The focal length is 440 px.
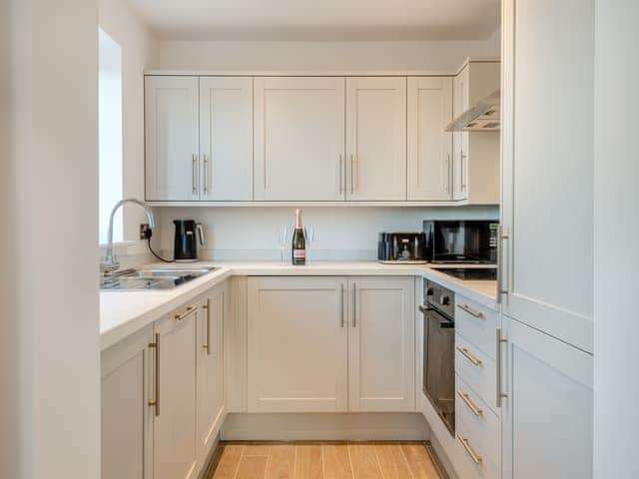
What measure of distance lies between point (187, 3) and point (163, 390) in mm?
2136

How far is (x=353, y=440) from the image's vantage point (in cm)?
249

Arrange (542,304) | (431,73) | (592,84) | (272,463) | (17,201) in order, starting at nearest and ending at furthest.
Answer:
(17,201)
(592,84)
(542,304)
(272,463)
(431,73)

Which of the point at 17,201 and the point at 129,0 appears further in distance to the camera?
the point at 129,0

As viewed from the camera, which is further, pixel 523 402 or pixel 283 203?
pixel 283 203

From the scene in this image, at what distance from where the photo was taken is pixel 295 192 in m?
2.73

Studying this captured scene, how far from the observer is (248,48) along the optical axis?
2967 mm

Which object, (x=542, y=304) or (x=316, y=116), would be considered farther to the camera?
(x=316, y=116)

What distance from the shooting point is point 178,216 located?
3.01 metres

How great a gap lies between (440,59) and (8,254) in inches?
119

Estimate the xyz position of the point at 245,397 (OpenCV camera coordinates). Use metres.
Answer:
(-0.41, 0.88, 2.42)

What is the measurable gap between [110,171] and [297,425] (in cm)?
179

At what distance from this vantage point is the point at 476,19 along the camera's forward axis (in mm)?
2650

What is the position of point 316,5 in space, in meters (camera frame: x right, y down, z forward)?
(-0.02, -1.33, 2.46)

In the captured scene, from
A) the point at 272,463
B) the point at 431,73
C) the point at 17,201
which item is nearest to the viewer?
the point at 17,201

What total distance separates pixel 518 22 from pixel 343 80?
152cm

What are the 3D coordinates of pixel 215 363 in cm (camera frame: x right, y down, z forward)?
(-51, 61, 214)

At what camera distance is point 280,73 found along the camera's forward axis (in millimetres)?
2699

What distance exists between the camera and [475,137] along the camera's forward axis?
251 centimetres

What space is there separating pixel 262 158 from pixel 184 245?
2.52 ft

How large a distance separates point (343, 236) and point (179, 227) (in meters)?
1.10

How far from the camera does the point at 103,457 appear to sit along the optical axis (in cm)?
95

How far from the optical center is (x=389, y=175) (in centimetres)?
273
